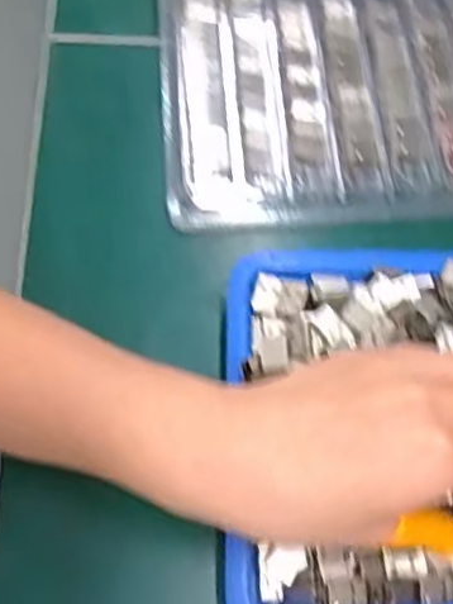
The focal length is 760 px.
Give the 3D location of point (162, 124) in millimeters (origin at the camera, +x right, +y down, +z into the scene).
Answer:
(-35, -98, 415)

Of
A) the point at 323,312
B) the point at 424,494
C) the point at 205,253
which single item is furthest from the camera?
the point at 205,253

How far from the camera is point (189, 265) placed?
40.9 cm

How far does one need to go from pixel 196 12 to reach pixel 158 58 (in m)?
0.04

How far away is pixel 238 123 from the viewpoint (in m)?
0.42

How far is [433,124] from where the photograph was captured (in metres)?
0.42

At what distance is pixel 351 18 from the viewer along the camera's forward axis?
450mm

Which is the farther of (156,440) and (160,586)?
(160,586)

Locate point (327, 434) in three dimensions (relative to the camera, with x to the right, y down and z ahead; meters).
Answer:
(0.037, 0.047, 0.278)

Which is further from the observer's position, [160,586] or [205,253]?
[205,253]

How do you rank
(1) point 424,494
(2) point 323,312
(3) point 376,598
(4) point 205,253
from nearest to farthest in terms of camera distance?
1. (1) point 424,494
2. (3) point 376,598
3. (2) point 323,312
4. (4) point 205,253

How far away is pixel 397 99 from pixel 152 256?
168mm

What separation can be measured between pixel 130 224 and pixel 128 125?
0.06 meters

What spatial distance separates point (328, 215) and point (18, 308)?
16.7 centimetres

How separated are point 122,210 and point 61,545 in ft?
0.53

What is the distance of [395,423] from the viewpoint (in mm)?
276

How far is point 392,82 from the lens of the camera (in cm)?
43.2

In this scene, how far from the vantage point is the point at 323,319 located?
36.7 centimetres

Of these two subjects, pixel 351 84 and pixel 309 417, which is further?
pixel 351 84

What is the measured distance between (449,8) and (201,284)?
0.24 metres

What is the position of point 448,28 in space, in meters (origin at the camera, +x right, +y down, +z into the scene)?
(0.138, -0.170, 0.447)

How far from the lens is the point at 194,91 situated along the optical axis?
420mm

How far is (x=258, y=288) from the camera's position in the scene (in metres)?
0.37
